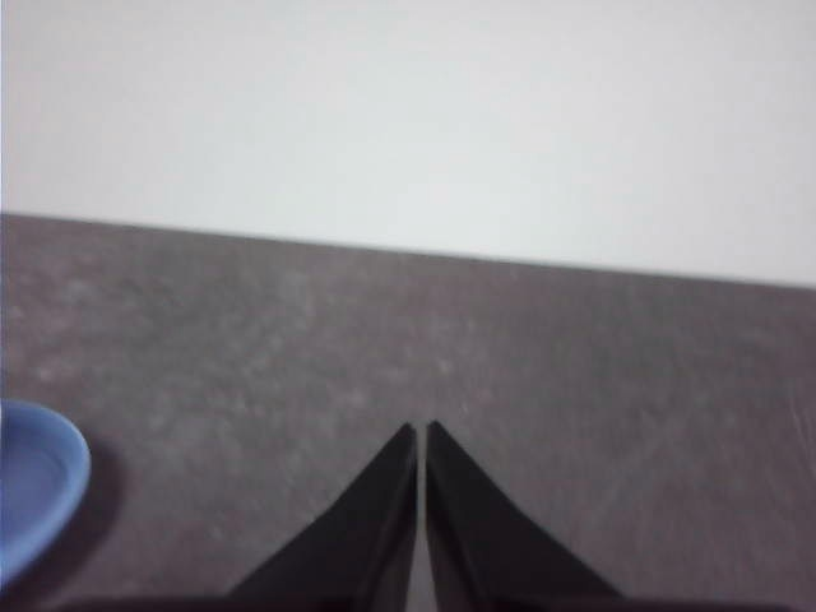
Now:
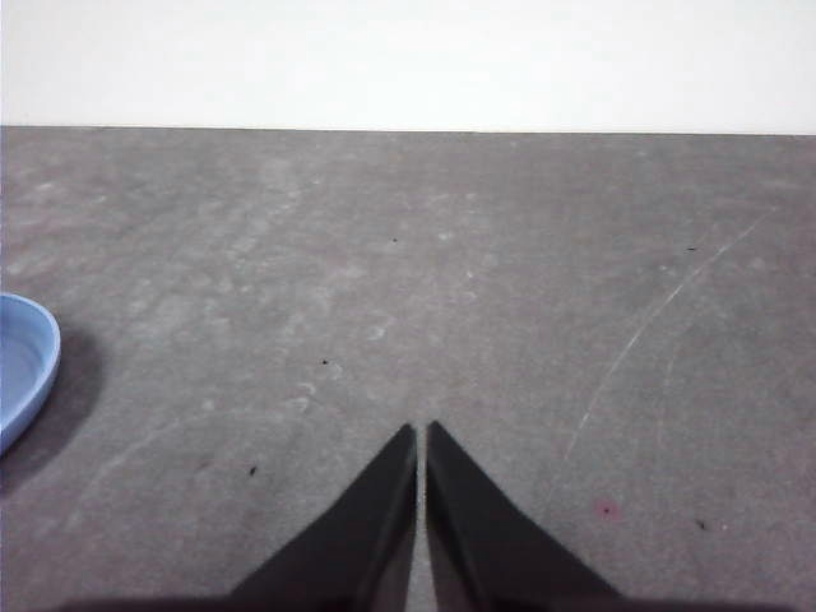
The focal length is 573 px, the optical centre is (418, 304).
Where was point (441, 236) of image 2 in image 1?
[442, 366]
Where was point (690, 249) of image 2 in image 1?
[670, 399]
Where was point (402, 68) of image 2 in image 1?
[415, 199]
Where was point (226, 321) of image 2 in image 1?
[237, 444]
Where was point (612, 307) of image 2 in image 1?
[595, 456]
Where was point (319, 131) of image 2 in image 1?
[335, 247]
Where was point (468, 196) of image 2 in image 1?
[468, 326]
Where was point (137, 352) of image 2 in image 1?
[153, 471]
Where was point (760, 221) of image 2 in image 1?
[736, 374]
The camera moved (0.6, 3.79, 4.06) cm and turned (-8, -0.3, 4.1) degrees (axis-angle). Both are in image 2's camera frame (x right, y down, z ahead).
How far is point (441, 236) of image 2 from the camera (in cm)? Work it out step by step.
Match in image 1: (442, 366)
Lens distortion: small
With the camera's turn undone = (442, 366) rotated by (8, 0.3, -4.1) degrees = (446, 284)
Parallax in y = 284 - 236 = 48 px
Pixels from centre = 284 - 304 = -20 px
Depth = (focal length * move down - pixels from centre * move ahead) / parallax = (573 * 3.79 - (-20) * 4.06) / 48 = (2171.67 - (-81.2)) / 48 = 2252.87 / 48 = 46.9 cm
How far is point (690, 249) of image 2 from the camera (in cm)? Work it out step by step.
Match in image 1: (670, 399)
Lens distortion: small
With the camera's turn undone = (670, 399) rotated by (8, 0.3, -4.1) degrees = (674, 300)
Parallax in y = 300 - 249 = 51 px
Pixels from centre = 300 - 304 = -4 px
Depth = (focal length * move down - pixels from centre * move ahead) / parallax = (573 * 3.79 - (-4) * 4.06) / 51 = (2171.67 - (-16.24)) / 51 = 2187.91 / 51 = 42.9 cm
